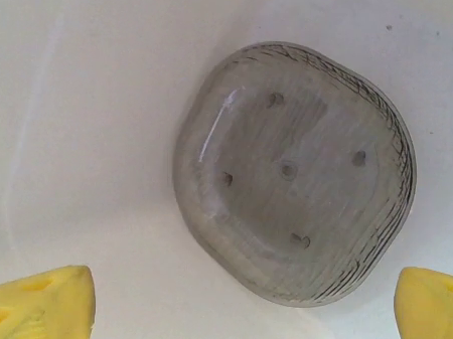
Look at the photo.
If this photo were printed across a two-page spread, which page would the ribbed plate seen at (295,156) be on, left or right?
right
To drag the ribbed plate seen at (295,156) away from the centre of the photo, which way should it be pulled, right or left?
right
